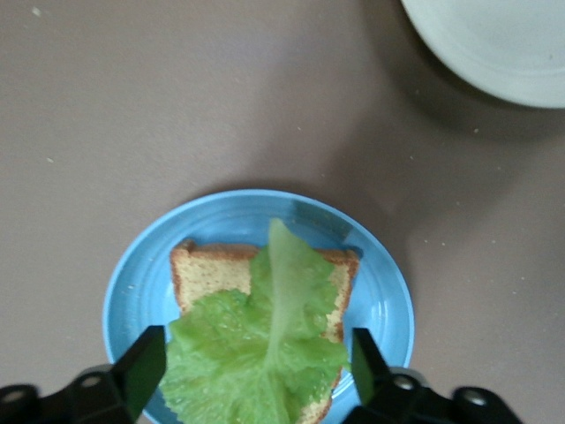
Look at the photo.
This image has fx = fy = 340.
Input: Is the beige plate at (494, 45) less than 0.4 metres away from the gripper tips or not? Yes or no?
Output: yes
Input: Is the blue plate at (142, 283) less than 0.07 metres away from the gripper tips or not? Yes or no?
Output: no
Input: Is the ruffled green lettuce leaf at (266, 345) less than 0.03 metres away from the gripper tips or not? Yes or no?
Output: yes
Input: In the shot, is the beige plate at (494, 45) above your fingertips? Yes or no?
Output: yes
